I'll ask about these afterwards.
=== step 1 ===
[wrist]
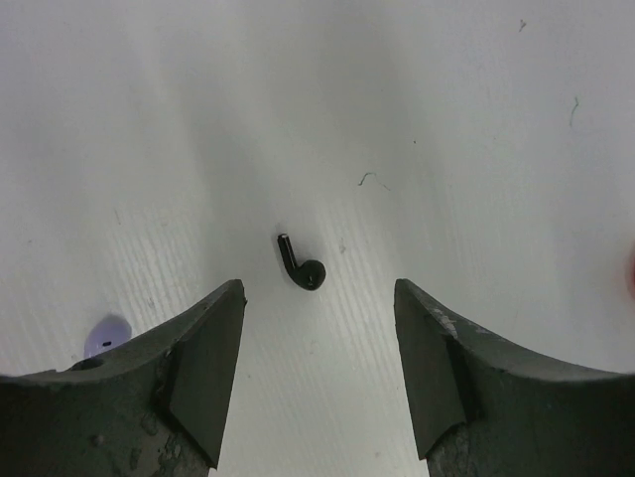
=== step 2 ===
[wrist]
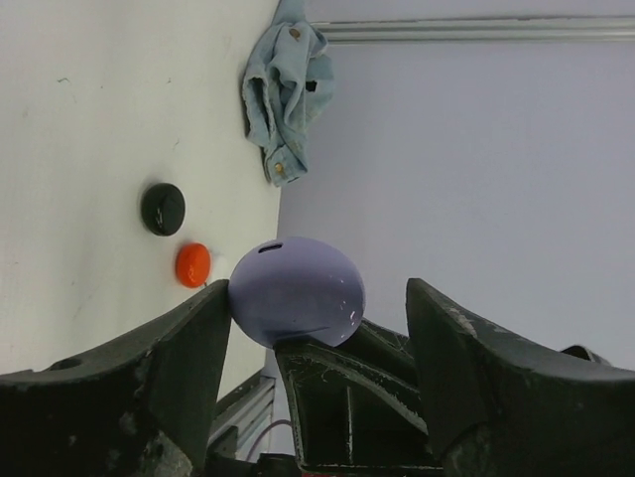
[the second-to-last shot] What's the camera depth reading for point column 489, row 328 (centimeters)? 23.0
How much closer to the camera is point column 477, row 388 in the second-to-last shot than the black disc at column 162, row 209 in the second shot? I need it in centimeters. 27.2
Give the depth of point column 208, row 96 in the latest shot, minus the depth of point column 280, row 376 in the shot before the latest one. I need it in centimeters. 23.6
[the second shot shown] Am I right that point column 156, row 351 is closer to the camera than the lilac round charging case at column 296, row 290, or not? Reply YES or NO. YES.
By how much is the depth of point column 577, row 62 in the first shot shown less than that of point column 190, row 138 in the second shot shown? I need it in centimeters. 18.8
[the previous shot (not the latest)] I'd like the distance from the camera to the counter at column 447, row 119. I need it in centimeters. 21.0
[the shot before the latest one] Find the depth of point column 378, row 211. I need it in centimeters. 20.7
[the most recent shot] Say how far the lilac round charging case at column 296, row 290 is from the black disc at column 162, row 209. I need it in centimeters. 26.0
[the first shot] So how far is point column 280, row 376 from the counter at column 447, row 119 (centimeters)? 16.4
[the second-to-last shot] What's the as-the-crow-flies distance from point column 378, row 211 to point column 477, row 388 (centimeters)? 14.3
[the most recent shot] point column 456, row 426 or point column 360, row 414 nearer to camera point column 456, row 426
